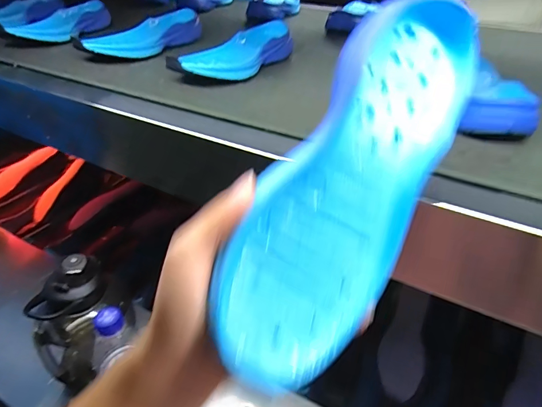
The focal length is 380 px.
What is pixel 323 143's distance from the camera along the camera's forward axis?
22.8cm

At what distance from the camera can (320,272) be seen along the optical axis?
8.92 inches

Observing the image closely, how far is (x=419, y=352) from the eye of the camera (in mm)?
669

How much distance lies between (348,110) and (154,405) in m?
0.20

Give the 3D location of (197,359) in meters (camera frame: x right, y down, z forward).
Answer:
(-0.037, 0.080, 0.196)

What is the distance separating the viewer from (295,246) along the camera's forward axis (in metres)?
0.22

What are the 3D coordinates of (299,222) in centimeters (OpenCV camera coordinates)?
(1.7, 1.1, 22.4)

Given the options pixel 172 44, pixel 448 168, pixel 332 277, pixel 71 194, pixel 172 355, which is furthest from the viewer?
pixel 71 194

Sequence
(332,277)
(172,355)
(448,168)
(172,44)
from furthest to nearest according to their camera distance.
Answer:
(172,44), (448,168), (332,277), (172,355)

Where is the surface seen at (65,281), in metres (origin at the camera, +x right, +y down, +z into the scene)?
(-0.277, 0.105, 0.515)

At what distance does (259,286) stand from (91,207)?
36.15 inches

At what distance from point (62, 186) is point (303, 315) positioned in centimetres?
109.3

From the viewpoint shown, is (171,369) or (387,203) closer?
(171,369)

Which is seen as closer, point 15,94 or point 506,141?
point 506,141

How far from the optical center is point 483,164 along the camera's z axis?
36.3cm

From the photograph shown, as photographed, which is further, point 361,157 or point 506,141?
point 506,141

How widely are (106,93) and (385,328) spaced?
608mm

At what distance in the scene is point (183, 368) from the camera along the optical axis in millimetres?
194

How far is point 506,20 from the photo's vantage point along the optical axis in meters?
1.17

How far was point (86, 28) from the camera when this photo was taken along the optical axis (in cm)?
74.4

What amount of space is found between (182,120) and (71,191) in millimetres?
739

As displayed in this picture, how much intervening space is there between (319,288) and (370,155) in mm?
88

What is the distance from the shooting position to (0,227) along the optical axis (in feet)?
3.26
